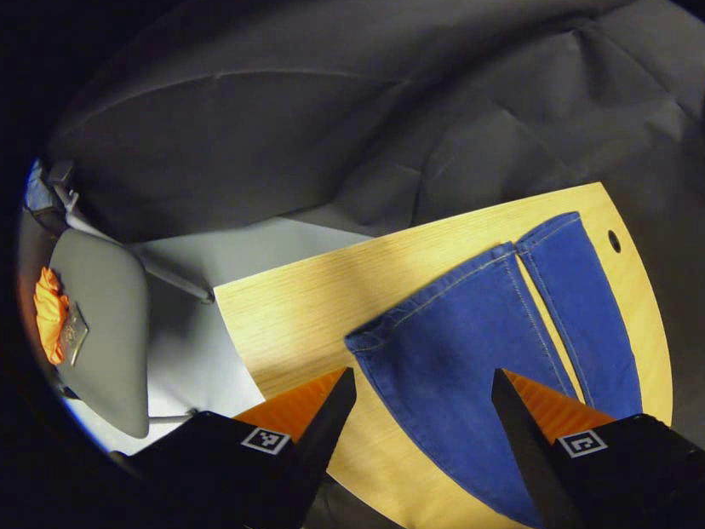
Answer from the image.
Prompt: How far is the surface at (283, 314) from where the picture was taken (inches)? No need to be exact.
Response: 8 in

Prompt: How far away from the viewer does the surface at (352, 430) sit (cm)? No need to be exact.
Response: 18 cm

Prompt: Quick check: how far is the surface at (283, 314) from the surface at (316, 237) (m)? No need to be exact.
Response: 0.89 m

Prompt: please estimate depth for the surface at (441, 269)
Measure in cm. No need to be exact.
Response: 24 cm

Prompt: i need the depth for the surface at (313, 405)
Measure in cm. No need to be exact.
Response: 11 cm

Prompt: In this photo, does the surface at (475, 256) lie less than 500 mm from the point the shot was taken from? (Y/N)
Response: Y

